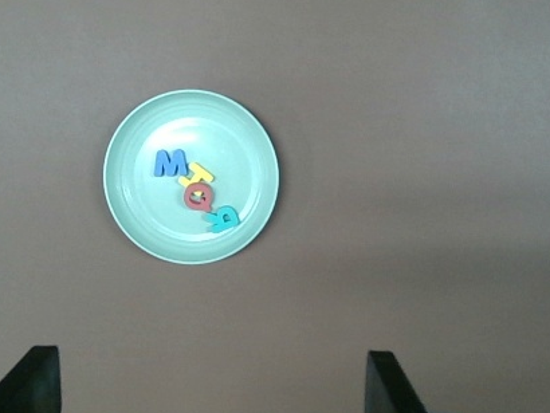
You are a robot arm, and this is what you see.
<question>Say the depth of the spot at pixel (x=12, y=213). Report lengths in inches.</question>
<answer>About 23.9 inches.</answer>
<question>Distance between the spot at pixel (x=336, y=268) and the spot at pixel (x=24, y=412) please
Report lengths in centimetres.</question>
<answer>About 52.5 centimetres.</answer>
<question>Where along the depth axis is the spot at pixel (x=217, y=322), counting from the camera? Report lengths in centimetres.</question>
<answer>About 63.7 centimetres.</answer>
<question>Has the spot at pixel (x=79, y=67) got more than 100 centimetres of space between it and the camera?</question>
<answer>No.</answer>
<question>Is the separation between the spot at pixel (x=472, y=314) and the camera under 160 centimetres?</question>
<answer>Yes.</answer>
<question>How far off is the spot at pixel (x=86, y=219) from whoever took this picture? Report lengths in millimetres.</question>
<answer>About 613 millimetres.</answer>
